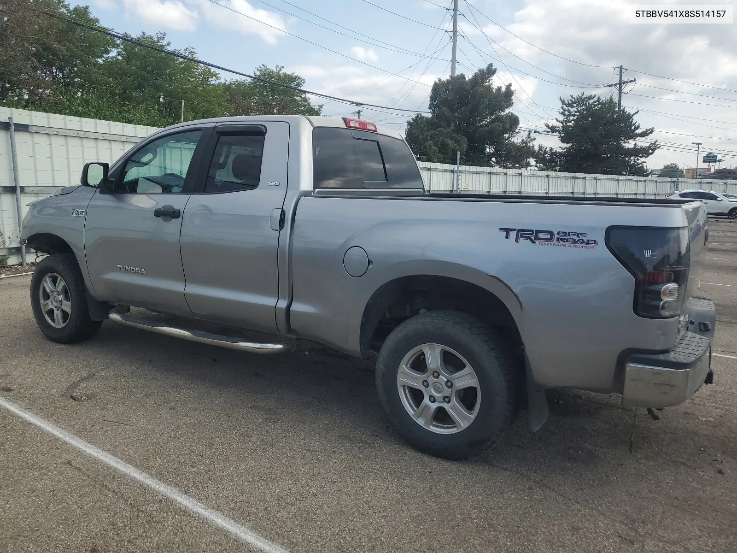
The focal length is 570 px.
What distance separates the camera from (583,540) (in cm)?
257

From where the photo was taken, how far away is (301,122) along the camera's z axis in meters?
4.05

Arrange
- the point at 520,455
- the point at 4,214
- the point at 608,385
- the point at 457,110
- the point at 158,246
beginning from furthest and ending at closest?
the point at 457,110 > the point at 4,214 > the point at 158,246 > the point at 520,455 > the point at 608,385

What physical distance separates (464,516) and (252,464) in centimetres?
121

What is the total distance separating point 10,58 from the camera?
19047 mm

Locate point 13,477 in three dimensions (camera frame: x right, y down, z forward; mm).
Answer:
(-1899, 1074, 3062)

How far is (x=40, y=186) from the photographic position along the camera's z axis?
10.4 m

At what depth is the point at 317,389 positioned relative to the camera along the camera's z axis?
14.5 ft

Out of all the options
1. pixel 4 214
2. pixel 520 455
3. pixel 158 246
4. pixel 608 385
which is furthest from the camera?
pixel 4 214

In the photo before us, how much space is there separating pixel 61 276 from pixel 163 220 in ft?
4.76

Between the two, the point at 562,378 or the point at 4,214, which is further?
the point at 4,214

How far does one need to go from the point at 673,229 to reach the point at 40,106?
995 inches

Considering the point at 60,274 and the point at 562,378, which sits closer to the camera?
the point at 562,378

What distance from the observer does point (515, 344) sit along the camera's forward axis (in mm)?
3293

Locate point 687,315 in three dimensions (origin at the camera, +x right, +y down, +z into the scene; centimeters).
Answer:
(179, 22, 322)

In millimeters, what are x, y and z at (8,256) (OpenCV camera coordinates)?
(-6397, -356, 10172)

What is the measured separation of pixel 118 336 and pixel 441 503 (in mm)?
4131

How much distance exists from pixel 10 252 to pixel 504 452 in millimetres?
9994

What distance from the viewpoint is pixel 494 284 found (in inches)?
118

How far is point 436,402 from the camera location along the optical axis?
3275 millimetres

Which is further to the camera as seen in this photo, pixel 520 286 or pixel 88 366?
pixel 88 366

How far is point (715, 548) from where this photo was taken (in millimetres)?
2512

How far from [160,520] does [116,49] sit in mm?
42680
